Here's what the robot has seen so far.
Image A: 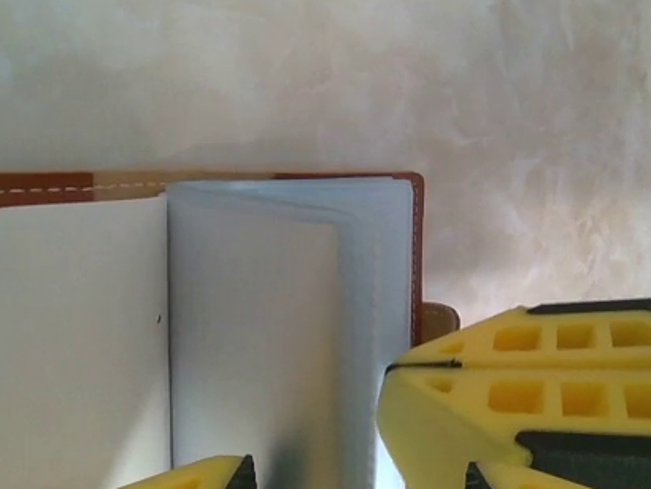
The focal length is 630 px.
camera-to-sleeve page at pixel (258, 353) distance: 107 mm
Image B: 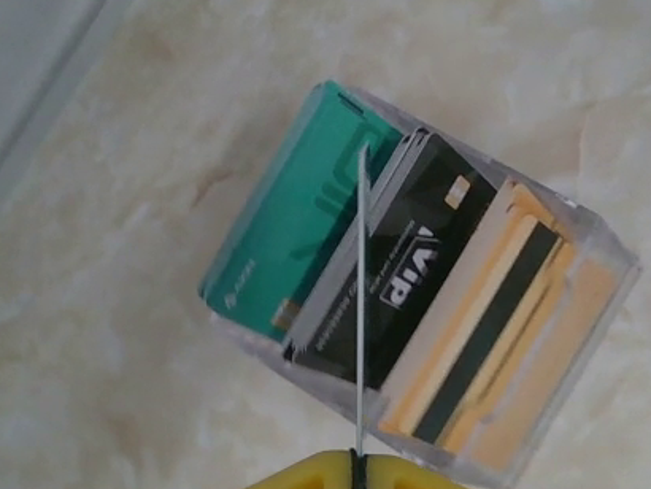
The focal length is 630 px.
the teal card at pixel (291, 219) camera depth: 220 mm
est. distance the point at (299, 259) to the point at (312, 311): 23 mm
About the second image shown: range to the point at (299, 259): 225 mm
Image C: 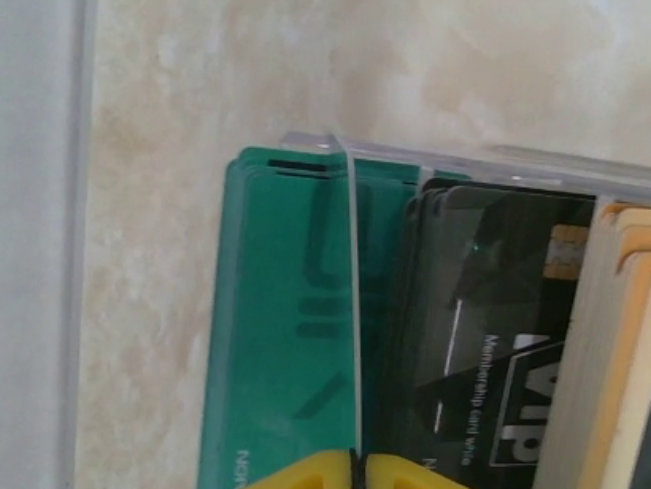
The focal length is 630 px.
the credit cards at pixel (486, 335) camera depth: 116 mm
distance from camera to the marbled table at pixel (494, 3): 169 mm
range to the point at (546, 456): 117 mm
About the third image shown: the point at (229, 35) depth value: 233 mm
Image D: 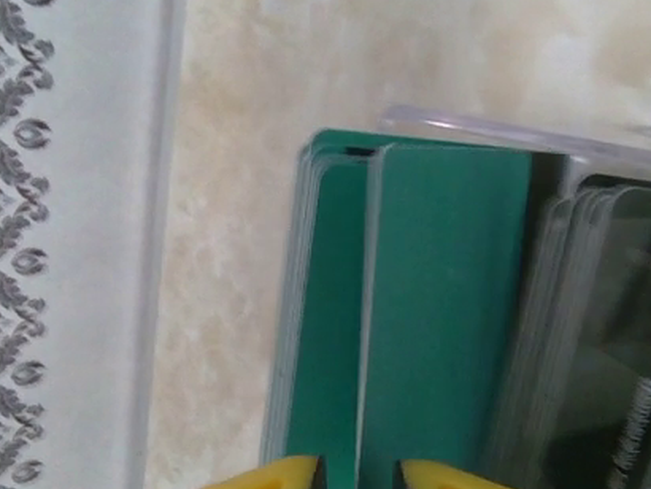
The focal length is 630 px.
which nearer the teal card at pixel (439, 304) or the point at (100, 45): the teal card at pixel (439, 304)
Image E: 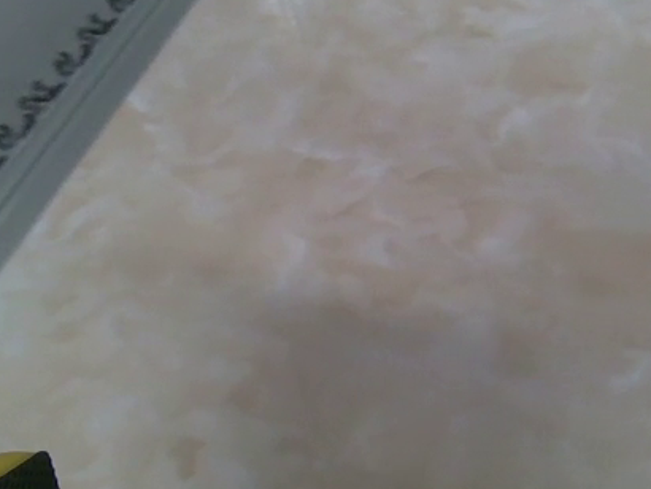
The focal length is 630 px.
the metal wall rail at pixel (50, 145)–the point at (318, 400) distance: 191 mm
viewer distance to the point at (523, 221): 214 mm
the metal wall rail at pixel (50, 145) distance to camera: 300 mm
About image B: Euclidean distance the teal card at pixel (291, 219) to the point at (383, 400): 70 mm
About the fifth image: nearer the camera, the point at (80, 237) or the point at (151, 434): the point at (151, 434)
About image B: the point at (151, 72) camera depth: 348 mm
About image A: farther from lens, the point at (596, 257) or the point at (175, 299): the point at (596, 257)
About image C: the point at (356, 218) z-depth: 127 mm
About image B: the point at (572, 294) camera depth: 221 mm
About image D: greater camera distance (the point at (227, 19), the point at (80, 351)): the point at (80, 351)
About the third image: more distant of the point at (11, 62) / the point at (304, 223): the point at (11, 62)
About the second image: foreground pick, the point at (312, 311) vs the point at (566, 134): the point at (312, 311)
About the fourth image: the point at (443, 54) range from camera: 172 mm
